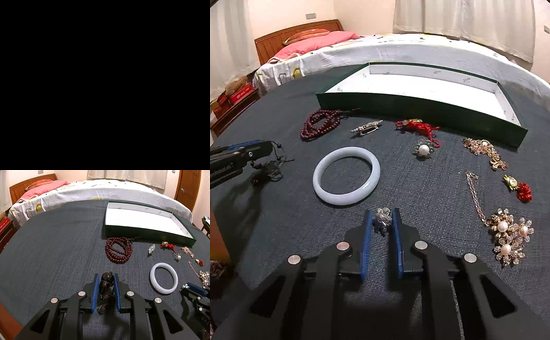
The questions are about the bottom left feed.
Quick one: depth of the dark bead pendant at (105, 283) in centimetres? Round it. Tell me briefly.
Answer:
Looks like 11 cm.
I'm trying to figure out how much farther back the bed at (106, 190) is than the spot at pixel (110, 223). Any idea in centimetres? Round it. Tell me briefly.
Answer:
Around 23 cm, I think.
Tell me: the spot at pixel (125, 296) or the spot at pixel (54, 224), which is nearer the camera? Tell me briefly.
Answer:
Closer: the spot at pixel (125, 296)
Camera distance of the spot at pixel (55, 223) in centimetres? Round it. Tell me briefly.
Answer:
Around 28 cm.
For the spot at pixel (79, 221) and the spot at pixel (63, 200), which is farther from the camera? Answer in a sentence.
Answer:
That's the spot at pixel (63, 200).
camera to the spot at pixel (83, 329) distance pls
Answer in centimetres. Round it. Tell me briefly.
Answer:
Depth: 10 cm.
